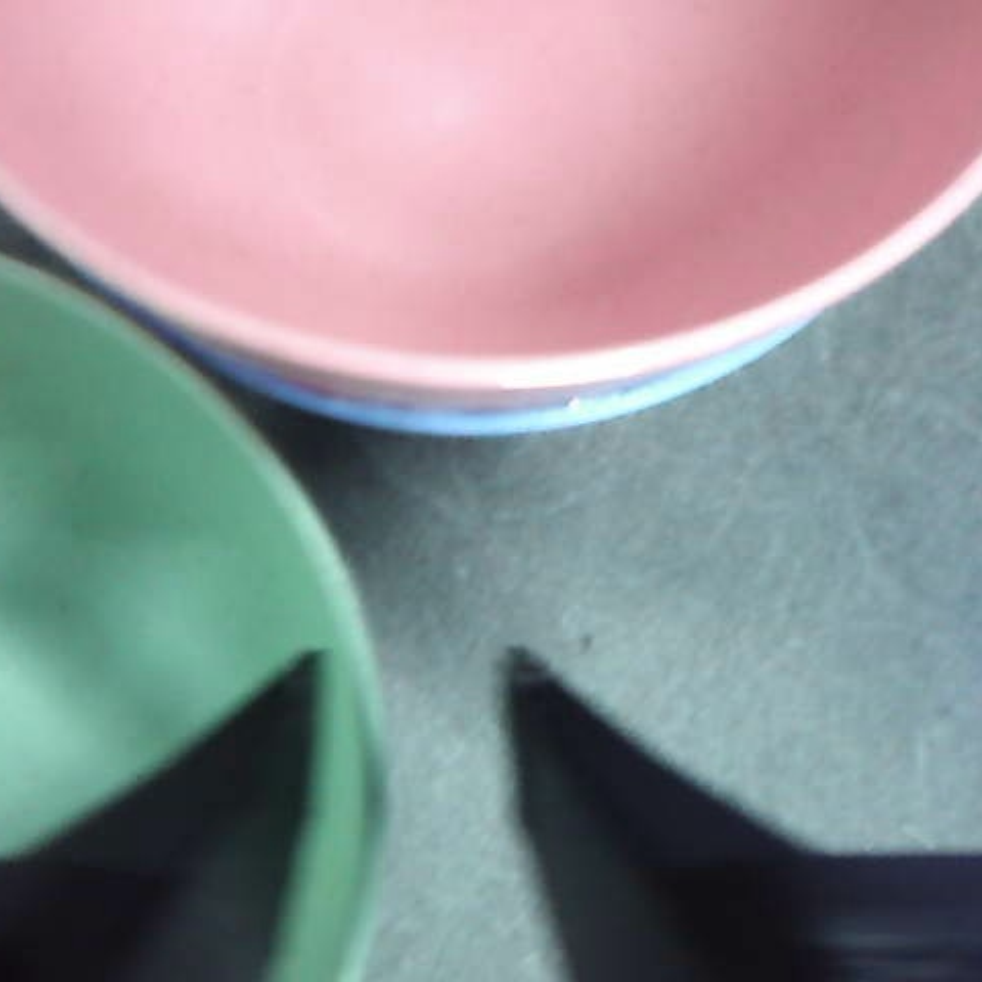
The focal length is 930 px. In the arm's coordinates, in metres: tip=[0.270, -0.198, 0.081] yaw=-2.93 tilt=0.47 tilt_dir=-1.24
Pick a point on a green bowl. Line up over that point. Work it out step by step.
Green bowl: at (33, 561)
Where the gripper would land: (441, 670)
Gap right in the image ≈ -0.084 m
Gap up in the image ≈ 0.024 m
Image right, in the arm's axes = (cos(yaw), sin(yaw)) = (cos(-2.93), sin(-2.93)) = (-0.978, -0.210)
Image up, in the arm's axes = (-sin(yaw), cos(yaw)) = (0.210, -0.978)
Move = gap right * image right + gap up * image up = -0.084 * (-0.978, -0.210) + 0.024 * (0.210, -0.978) = (0.087, -0.006) m
Target = tip + move = (0.270, -0.198) + (0.087, -0.006) = (0.357, -0.204) m
Distance to move = sqrt(0.087^2 + (-0.006)^2) = 0.087 m
Lined up to begin with (within 0.02 m)? 0.087 >= 0.02, so no
